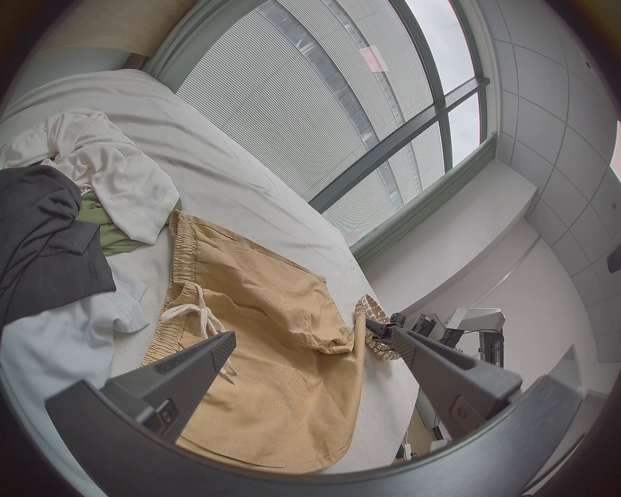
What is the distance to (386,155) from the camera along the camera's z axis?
1228 millimetres

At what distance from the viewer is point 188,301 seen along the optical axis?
0.539ft

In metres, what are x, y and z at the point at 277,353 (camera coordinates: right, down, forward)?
(-0.052, 0.169, 0.240)

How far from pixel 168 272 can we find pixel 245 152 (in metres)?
0.911

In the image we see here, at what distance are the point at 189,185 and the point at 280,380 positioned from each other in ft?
1.360

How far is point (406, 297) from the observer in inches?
71.57

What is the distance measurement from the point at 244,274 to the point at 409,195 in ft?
6.772

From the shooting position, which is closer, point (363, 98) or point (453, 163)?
point (363, 98)

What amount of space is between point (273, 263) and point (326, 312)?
0.660 ft

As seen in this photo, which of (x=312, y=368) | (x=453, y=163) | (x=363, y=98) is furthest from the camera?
(x=453, y=163)

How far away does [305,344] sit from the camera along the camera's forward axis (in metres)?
0.258

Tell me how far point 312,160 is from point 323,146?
0.138 metres

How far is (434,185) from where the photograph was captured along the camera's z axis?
1565mm

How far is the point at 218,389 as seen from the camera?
0.137m

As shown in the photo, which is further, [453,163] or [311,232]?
[453,163]

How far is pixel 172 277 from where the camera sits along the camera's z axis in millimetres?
176

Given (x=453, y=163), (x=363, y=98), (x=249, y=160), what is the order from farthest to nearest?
1. (x=453, y=163)
2. (x=363, y=98)
3. (x=249, y=160)

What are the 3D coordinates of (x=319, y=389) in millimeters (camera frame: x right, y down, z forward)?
(17, 258, 251)

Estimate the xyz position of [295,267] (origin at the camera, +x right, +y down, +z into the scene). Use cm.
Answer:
(-4.0, 5.3, 47.5)

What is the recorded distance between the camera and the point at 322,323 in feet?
1.267

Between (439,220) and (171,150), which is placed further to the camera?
(439,220)

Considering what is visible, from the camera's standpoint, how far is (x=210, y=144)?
511mm

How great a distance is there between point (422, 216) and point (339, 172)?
127.1 centimetres
